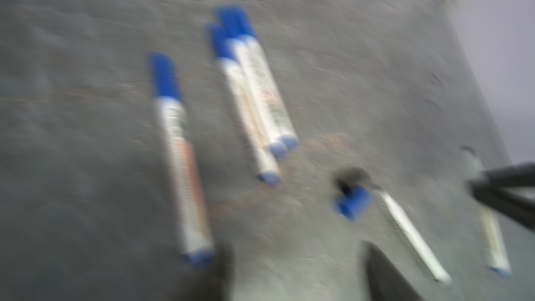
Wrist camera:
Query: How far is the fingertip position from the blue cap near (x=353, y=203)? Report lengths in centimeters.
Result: About 11.6 centimetres.
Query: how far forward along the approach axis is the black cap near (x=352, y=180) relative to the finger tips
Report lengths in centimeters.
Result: About 10.3 centimetres.
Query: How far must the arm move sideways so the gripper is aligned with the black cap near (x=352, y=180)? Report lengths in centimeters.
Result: Right by 6.2 centimetres.
